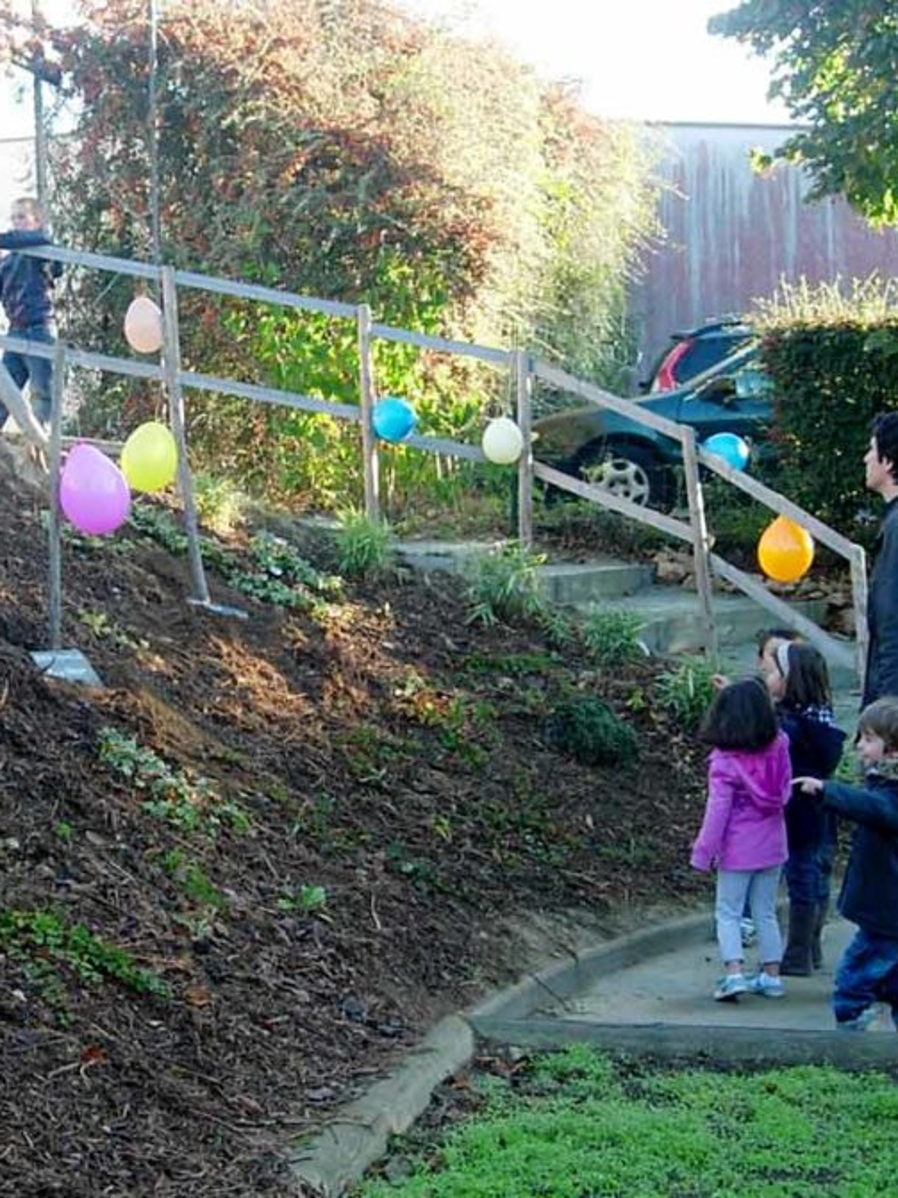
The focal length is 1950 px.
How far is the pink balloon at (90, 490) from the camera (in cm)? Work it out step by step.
Edge pixels: (90, 444), (90, 536)
True size ≈ 37.5 cm
Apparent size = 536 − 444 = 92 px
Depth = focal length × true size ÷ apparent size = 1950 × 37.5 ÷ 92 = 794.8 cm
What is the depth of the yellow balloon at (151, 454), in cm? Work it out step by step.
Edge pixels: (153, 420), (153, 496)
True size ≈ 33.6 cm
Apparent size = 496 − 420 = 76 px
Depth = focal length × true size ÷ apparent size = 1950 × 33.6 ÷ 76 = 862.1 cm
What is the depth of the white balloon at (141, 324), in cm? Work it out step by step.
Edge pixels: (143, 294), (143, 354)
True size ≈ 37.7 cm
Apparent size = 354 − 294 = 60 px
Depth = focal length × true size ÷ apparent size = 1950 × 37.7 ÷ 60 = 1225.2 cm
